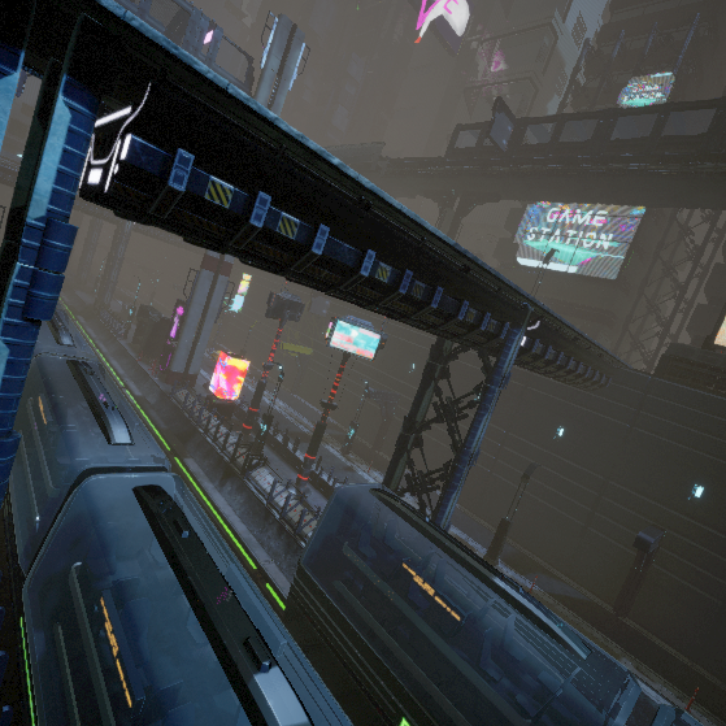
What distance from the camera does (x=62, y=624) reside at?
8823mm

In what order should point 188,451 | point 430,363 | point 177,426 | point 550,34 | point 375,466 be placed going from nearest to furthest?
1. point 430,363
2. point 188,451
3. point 177,426
4. point 375,466
5. point 550,34

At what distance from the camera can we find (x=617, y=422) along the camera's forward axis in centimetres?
2328

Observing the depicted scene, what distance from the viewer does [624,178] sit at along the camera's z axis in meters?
26.2

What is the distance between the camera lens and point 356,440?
34.3m

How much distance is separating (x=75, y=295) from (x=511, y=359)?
57.3 m

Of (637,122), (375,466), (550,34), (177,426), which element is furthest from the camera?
(550,34)

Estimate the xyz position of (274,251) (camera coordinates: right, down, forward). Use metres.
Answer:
(-1.63, -2.06, 7.55)

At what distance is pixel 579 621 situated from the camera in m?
19.7

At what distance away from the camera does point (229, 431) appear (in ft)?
75.2

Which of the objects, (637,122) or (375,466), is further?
(637,122)

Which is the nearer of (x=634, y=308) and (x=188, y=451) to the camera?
(x=188, y=451)

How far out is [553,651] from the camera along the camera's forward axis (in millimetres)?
16807

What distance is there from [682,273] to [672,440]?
6184 cm

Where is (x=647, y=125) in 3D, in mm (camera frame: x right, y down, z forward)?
(23688, -19887, 35345)

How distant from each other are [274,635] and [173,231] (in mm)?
7012

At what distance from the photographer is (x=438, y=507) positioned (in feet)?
49.3

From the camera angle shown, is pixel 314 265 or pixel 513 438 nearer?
pixel 314 265

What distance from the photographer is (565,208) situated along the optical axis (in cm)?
3750

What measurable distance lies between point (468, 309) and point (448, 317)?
69 cm

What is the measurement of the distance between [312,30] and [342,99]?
1725 centimetres

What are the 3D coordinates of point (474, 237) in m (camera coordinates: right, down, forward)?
(13.84, -15.76, 52.17)

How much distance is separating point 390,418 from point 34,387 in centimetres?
2375
